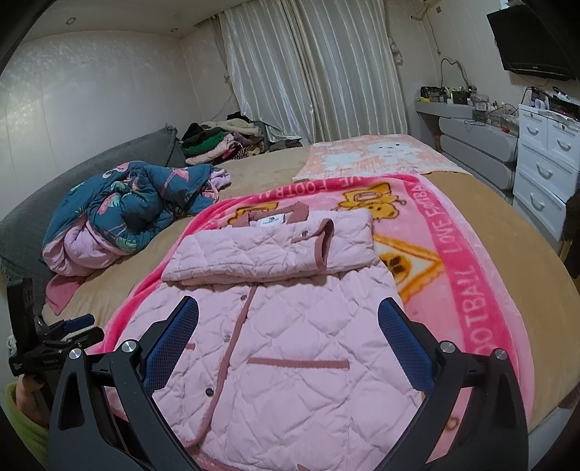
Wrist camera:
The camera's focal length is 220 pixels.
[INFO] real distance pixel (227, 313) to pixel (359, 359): 247 mm
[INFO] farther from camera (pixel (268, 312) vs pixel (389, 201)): Pixel (389, 201)
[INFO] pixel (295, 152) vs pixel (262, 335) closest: Pixel (262, 335)
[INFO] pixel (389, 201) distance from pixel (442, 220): 186 mm
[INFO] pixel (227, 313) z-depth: 383 mm
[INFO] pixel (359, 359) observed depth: 247 mm
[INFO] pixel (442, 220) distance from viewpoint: 469 mm
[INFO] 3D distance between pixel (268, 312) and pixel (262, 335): 48 mm
